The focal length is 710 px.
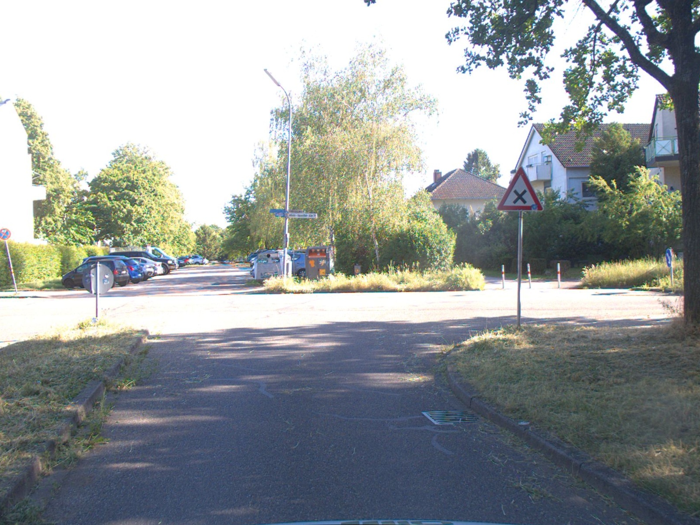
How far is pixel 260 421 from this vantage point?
6.88m

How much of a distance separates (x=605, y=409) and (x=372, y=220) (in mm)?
28666

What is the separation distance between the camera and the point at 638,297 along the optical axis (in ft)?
65.9

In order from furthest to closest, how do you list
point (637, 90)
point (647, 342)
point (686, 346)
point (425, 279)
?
point (425, 279), point (637, 90), point (647, 342), point (686, 346)

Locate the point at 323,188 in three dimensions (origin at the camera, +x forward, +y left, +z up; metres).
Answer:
(40.88, 1.51, 4.09)

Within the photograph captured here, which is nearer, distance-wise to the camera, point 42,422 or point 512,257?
point 42,422

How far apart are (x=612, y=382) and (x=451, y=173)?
68034mm

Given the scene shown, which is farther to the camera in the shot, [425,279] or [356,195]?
[356,195]

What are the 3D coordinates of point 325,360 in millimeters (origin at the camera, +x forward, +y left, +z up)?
(10585, 362, -1400)

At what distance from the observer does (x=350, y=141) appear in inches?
1391

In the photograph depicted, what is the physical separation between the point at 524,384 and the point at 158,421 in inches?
150

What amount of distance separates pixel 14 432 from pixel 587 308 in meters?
14.5

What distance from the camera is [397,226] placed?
115ft

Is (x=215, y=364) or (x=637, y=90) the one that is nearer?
(x=215, y=364)

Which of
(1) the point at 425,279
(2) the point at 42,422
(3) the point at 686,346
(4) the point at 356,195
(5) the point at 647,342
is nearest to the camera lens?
(2) the point at 42,422

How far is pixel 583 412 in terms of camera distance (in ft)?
20.6

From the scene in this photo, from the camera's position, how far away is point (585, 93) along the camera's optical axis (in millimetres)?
13406

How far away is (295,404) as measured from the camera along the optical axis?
7580 mm

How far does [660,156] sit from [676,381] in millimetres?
32997

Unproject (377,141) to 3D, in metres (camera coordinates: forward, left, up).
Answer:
(35.83, -1.39, 5.87)

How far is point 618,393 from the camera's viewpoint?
682cm

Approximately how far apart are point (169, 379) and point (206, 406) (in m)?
1.94

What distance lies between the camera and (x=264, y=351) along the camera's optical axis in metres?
11.6
